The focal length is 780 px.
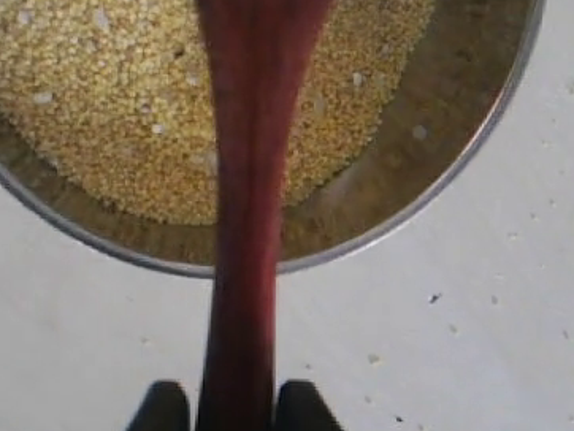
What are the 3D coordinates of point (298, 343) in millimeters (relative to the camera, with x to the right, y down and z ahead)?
(4, 43, 261)

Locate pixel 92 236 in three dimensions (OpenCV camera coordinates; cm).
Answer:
(-4.5, 0.5, 17.7)

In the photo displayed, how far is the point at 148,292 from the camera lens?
24.8 centimetres

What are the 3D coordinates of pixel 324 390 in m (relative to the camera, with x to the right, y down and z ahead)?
(0.013, 0.060, 0.266)

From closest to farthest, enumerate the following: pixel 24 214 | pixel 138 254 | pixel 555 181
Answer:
1. pixel 138 254
2. pixel 24 214
3. pixel 555 181

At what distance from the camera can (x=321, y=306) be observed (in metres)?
0.259

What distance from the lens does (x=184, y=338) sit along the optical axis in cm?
25.3

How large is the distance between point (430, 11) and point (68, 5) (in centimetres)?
9.0

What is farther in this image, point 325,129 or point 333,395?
point 333,395

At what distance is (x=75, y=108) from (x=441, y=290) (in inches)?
5.51

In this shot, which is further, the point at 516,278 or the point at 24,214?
the point at 516,278

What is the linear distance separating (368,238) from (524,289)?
106 millimetres

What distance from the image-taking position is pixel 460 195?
25.9 centimetres

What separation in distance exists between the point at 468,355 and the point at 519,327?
0.020 meters

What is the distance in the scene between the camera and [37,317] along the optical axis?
243mm

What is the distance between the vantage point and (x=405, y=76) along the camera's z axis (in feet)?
0.689

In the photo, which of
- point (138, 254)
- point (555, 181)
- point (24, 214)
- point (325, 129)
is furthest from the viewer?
point (555, 181)

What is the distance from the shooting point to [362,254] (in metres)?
0.258

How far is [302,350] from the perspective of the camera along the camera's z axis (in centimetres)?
26.2

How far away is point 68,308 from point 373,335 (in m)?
0.101

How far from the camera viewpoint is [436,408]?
0.275m

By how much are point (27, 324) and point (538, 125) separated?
175mm

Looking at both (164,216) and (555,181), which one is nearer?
(164,216)
